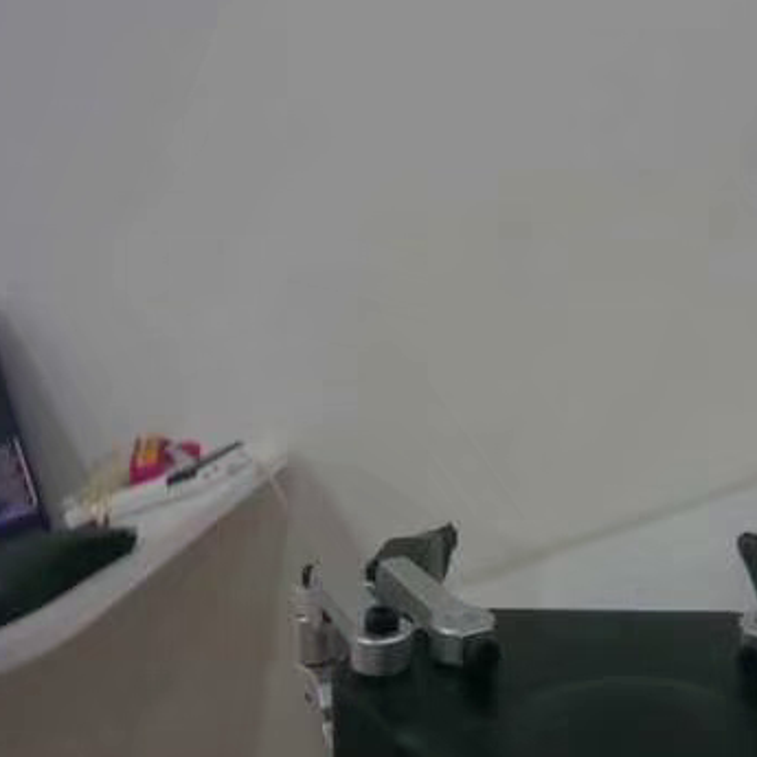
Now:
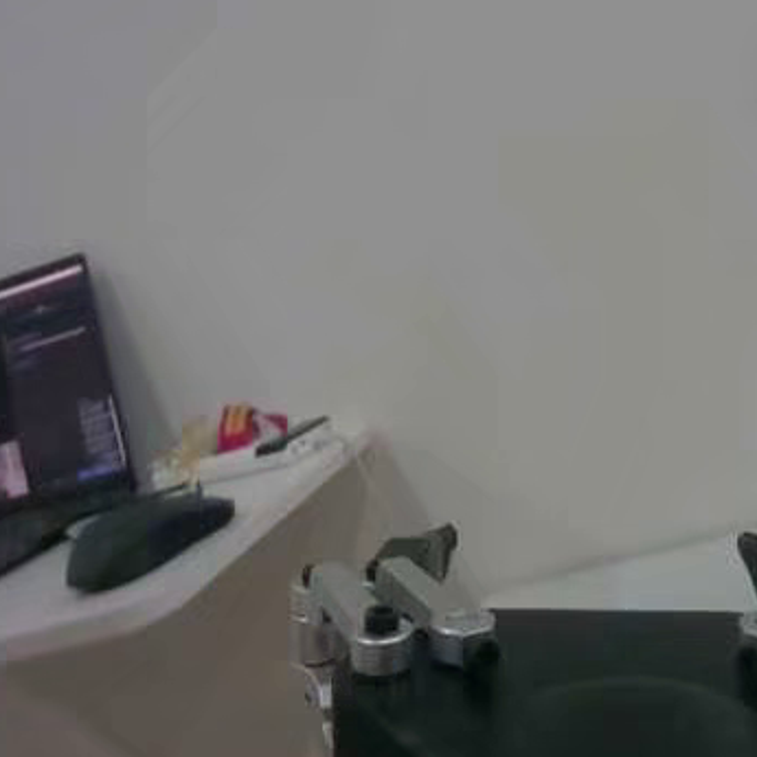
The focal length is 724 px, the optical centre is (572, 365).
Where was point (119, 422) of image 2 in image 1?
[27, 464]
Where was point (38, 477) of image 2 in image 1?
out of view
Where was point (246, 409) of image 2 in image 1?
[158, 440]
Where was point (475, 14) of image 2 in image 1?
[356, 37]
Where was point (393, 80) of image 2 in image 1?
[281, 105]
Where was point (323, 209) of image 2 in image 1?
[222, 236]
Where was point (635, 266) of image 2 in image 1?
[531, 271]
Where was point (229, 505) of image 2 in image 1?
[131, 533]
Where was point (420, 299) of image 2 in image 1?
[325, 318]
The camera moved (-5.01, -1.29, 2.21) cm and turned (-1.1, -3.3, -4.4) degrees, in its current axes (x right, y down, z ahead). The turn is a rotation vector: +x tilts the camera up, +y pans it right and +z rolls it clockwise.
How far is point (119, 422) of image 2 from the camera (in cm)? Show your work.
Same point in image 1: (27, 464)
Lens distortion: small
Corrected for the turn = (27, 464) rotated by (1.1, 3.3, 4.4) degrees = (85, 407)
Disparity in x = 85 − 119 = -34 px
Pixels from centre = 85 − 572 = -487 px
Depth = (focal length × move right − pixels from centre × move ahead) ÷ disparity = (724 × (-5.01) − (-487) × 2.21) ÷ (-34) = (-3627.24 − (-1076.27)) ÷ (-34) = -2550.97 ÷ (-34) = 75.0 cm
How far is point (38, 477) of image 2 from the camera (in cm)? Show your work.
Same point in image 1: out of view, so can't triangulate
Depth ≈ 75.7 cm
